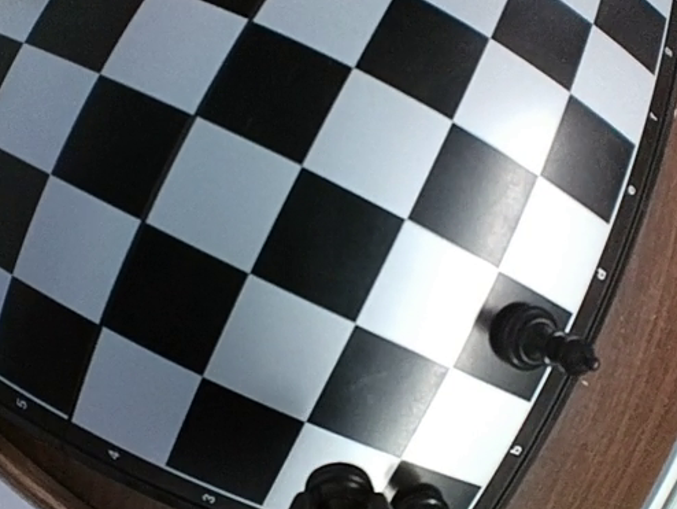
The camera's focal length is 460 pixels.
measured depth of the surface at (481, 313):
129 millimeters
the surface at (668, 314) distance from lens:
158 millimeters
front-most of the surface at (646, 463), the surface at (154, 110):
the surface at (154, 110)
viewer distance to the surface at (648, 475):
162 millimeters
